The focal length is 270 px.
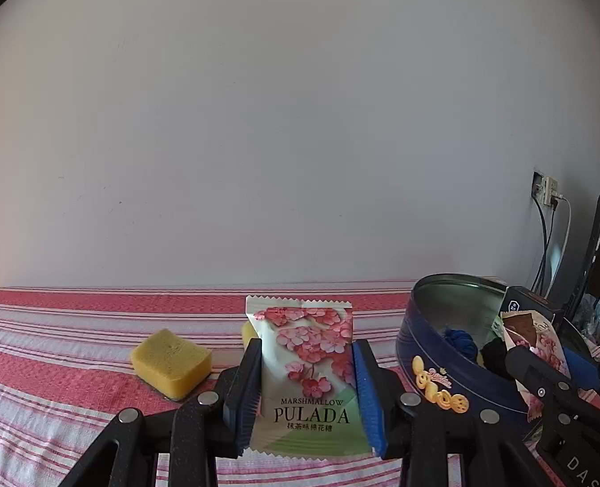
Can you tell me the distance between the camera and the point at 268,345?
0.11 meters

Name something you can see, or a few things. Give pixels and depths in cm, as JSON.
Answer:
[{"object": "pale wall", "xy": [304, 148], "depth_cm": 36.3}]

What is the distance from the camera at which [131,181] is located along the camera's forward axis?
0.32 metres

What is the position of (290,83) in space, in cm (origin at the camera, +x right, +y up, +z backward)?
(-1.4, 22.0, -32.9)

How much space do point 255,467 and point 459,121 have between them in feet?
1.88

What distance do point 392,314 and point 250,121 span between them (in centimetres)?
33.2

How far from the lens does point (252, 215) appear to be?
1.227 feet

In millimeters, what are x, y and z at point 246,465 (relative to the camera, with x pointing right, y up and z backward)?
(-40, -154, -143)

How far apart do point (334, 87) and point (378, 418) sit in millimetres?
392

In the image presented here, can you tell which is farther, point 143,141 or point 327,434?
point 143,141

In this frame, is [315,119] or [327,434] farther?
[315,119]

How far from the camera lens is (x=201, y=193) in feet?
1.14

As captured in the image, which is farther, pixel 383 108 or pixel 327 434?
pixel 383 108

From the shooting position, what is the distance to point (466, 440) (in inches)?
2.16

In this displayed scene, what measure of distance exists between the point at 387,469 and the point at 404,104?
0.47m

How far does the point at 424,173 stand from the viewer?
42.3cm

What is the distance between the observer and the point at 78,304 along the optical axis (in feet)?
1.00

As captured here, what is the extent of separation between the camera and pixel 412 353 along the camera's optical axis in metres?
0.24
